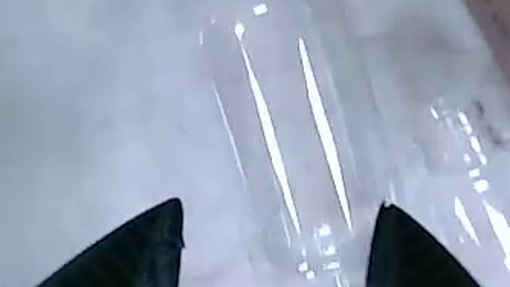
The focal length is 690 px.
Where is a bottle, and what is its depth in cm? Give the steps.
Location: (292, 92)
Opposite edges: (230, 136), (371, 103)
Apparent size = sqrt((371 - 230)**2 + (136 - 103)**2) = 145 px
Physical size ~ 4.2 cm
Distance from the camera = focal length * physical size / apparent size = 690 * 4.2 / 145 = 20.0 cm
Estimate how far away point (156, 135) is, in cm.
19.6
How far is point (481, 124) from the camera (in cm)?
19.8
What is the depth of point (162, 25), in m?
0.189
